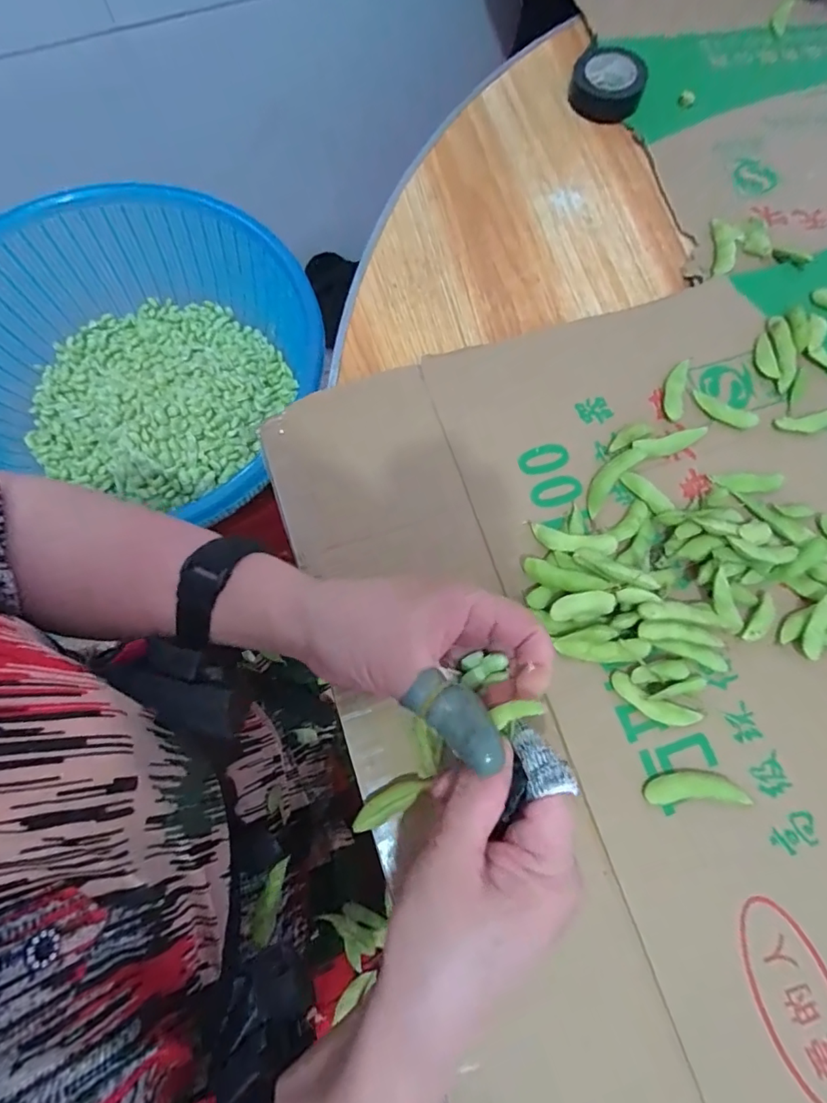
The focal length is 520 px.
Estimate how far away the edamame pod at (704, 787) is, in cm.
28.6
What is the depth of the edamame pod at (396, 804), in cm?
27.4
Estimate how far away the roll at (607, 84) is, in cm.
45.0
